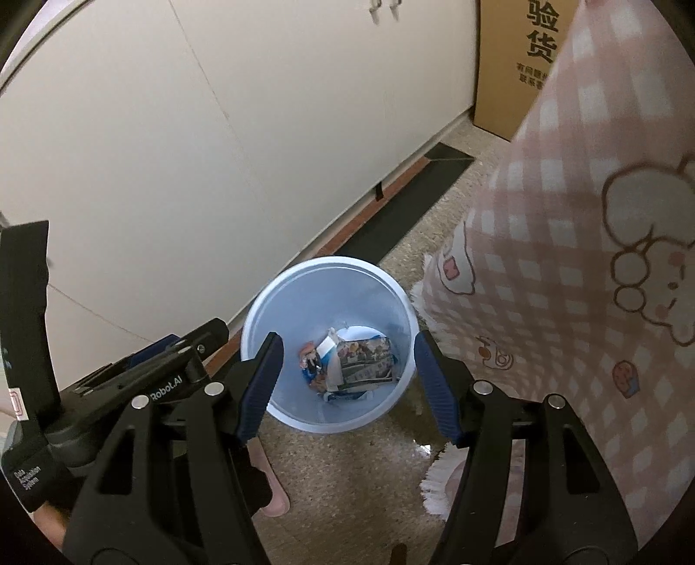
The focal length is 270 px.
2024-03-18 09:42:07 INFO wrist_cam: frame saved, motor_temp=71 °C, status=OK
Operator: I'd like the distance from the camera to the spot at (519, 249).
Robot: Seen from the camera, the spot at (519, 249) lies at a depth of 4.3 inches.
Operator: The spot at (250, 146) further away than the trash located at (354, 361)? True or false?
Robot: False.
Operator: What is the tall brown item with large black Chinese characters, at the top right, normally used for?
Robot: Packing and shipping goods
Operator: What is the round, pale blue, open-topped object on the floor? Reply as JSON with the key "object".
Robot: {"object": "plastic bin"}
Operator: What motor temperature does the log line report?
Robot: 71 °C
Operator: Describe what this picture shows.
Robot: A black gripper reaches towards a round light blue bin with crumpled wrappers inside, standing on a speckled floor between white cabinet doors and a pink and white checked cloth with cartoon characters.
